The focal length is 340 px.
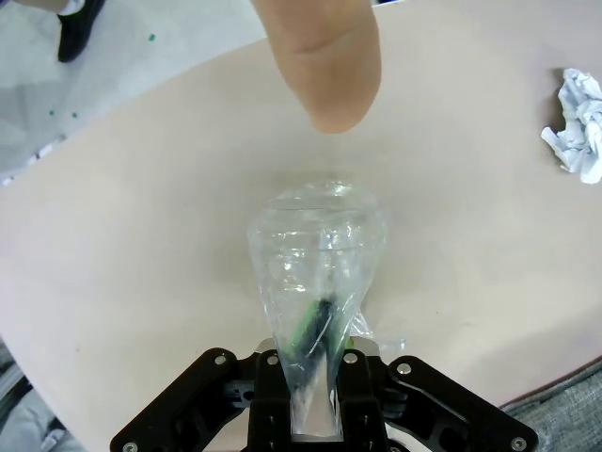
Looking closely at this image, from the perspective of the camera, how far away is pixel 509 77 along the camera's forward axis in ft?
0.470

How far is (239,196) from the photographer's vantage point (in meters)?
0.177

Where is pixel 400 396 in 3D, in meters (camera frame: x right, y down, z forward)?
(0.030, 0.052, 0.096)

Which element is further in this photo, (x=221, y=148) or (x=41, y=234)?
(x=41, y=234)

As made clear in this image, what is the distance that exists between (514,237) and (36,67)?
5.420 feet

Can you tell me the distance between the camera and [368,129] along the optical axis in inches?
6.31

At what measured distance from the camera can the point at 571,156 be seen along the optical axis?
5.45 inches

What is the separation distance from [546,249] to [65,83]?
4.903 feet

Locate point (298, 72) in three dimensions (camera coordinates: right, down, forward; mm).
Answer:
(-2, -76, 153)

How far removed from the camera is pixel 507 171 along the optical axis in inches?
6.29

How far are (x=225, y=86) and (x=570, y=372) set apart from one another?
324 millimetres

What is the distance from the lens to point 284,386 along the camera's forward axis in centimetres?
9.6

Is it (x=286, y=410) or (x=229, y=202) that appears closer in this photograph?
(x=286, y=410)

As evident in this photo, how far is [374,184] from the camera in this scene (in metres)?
0.169

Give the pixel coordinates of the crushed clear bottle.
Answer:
(317, 234)

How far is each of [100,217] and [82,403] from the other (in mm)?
214

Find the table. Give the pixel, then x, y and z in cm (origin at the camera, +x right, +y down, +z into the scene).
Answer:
(122,234), at (-11.2, 0.3, 19.1)

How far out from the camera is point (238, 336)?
0.206 meters

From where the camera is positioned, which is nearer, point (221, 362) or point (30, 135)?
point (221, 362)
